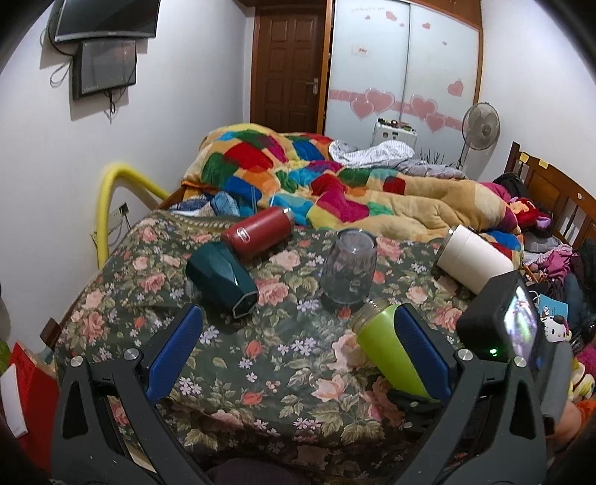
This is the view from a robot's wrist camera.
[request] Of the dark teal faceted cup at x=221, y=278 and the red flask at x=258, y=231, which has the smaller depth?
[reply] the dark teal faceted cup
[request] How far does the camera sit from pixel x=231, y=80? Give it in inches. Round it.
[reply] 80 inches
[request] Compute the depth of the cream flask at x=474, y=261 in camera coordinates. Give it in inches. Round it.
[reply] 11 inches
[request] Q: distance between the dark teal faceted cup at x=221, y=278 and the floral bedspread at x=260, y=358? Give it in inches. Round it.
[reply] 4 inches
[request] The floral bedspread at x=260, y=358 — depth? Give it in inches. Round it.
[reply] 9 inches
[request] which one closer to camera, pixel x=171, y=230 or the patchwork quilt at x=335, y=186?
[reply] pixel x=171, y=230
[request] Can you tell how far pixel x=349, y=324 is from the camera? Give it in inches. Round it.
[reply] 11 inches
